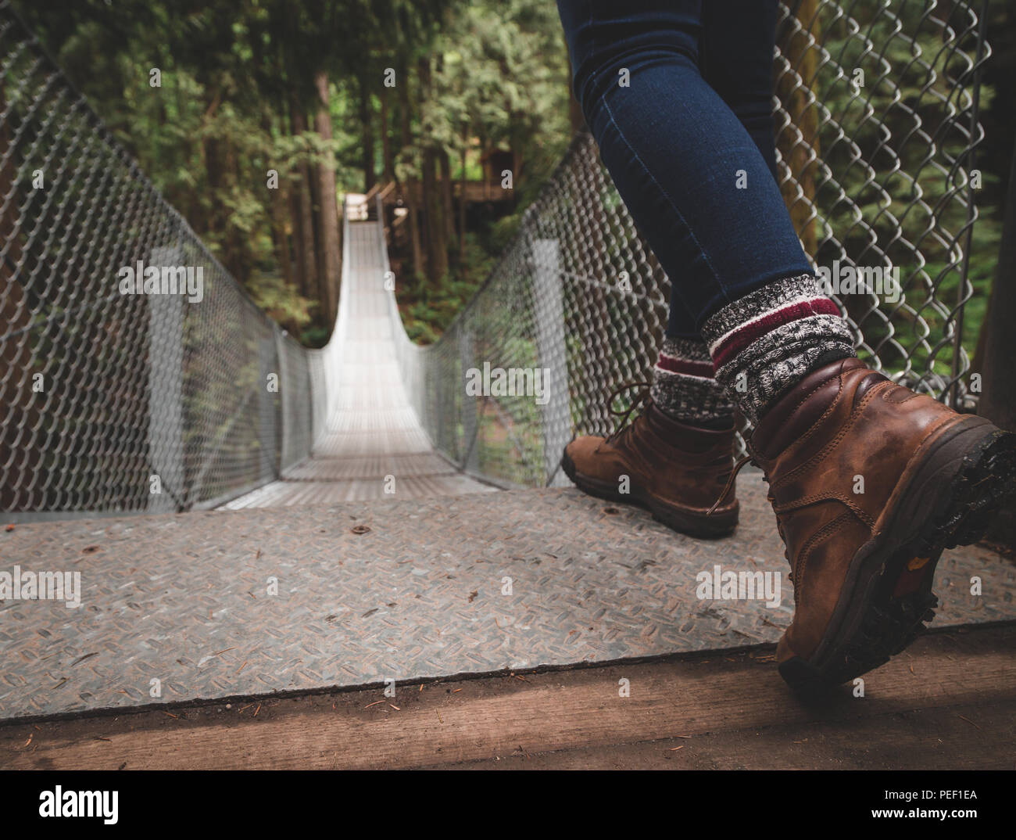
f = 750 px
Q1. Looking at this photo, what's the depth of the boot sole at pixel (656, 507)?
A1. 0.993 meters

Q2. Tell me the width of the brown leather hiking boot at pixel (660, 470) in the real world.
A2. 0.119 meters

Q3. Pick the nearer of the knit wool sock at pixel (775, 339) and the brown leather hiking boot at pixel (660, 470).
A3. The knit wool sock

